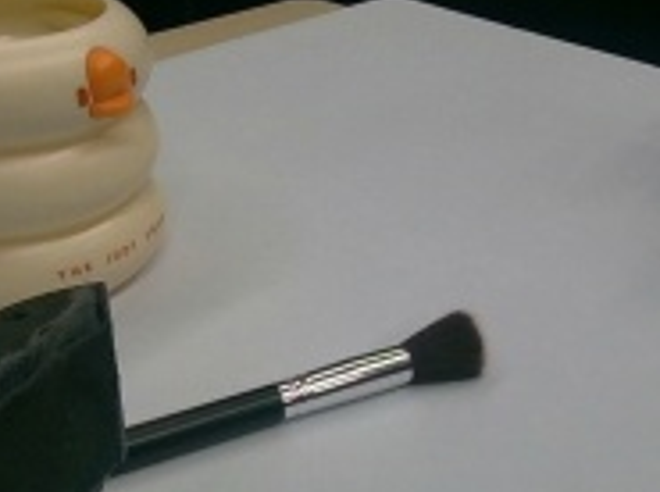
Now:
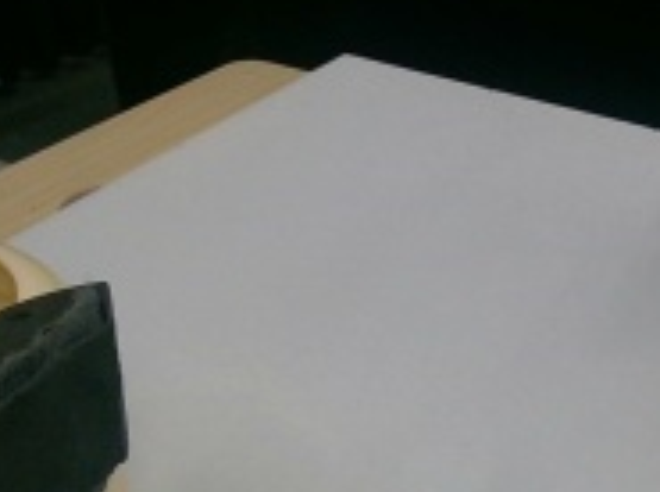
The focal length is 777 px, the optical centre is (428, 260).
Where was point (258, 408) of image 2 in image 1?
[275, 199]
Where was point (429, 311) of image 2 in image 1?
[429, 161]
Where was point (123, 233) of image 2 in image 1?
[184, 88]
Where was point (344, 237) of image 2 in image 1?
[367, 109]
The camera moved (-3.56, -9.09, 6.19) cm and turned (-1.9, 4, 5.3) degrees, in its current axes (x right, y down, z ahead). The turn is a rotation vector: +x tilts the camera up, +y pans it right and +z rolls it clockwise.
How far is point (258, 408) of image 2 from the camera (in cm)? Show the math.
Same point in image 1: (275, 199)
Lens distortion: small
With the camera's turn undone = (275, 199) rotated by (1.9, -4, -5.3) degrees = (211, 189)
Parallax in y = 189 - 408 = -219 px
Pixels from centre = 189 - 260 = -71 px
Depth = (focal length × move down - pixels from centre × move ahead) / parallax = (777 × (-9.09) - (-71) × 6.19) / (-219) = (-7062.93 - (-439.49)) / (-219) = -6623.44 / (-219) = 30.2 cm
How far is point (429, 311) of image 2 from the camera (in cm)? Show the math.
Same point in image 1: (429, 161)
Lens distortion: small
With the camera's turn undone = (429, 161) rotated by (1.9, -4, -5.3) degrees = (364, 137)
Parallax in y = 137 - 311 = -174 px
Pixels from centre = 137 - 260 = -123 px
Depth = (focal length × move down - pixels from centre × move ahead) / parallax = (777 × (-9.09) - (-123) × 6.19) / (-174) = (-7062.93 - (-761.37)) / (-174) = -6301.56 / (-174) = 36.2 cm
